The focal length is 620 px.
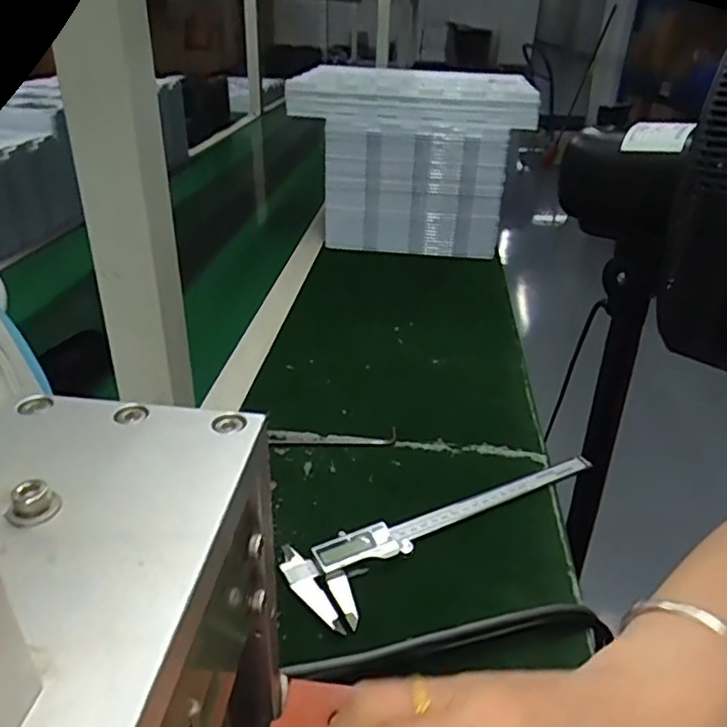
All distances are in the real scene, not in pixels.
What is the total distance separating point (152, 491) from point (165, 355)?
27.6 cm

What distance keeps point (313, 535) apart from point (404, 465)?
0.110 metres

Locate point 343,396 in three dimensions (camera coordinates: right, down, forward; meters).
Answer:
(-0.021, 0.034, 0.642)

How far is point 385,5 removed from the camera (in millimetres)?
1930

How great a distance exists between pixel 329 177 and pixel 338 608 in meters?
0.718

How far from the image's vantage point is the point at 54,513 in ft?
0.489

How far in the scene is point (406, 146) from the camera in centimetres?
92.3

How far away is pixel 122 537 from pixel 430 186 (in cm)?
87.5

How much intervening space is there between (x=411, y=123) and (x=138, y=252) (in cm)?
62.9

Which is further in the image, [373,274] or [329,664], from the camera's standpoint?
[373,274]

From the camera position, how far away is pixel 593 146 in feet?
2.110

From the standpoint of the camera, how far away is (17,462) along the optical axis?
0.538ft

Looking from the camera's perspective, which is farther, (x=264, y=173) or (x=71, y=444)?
(x=264, y=173)

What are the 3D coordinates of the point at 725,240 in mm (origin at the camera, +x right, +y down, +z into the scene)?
(343, -116, 587)

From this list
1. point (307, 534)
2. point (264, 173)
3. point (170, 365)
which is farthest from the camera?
point (264, 173)

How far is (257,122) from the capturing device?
2194 mm

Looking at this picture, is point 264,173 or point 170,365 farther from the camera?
point 264,173

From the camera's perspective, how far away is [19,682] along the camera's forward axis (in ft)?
0.341

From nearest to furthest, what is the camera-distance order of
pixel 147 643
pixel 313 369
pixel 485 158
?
pixel 147 643, pixel 313 369, pixel 485 158

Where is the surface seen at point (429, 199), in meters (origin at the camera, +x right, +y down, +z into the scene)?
(0.102, -0.254, 0.958)

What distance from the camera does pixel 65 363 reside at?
2.282 ft

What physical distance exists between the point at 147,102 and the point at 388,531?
325 mm

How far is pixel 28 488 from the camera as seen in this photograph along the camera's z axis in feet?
0.487
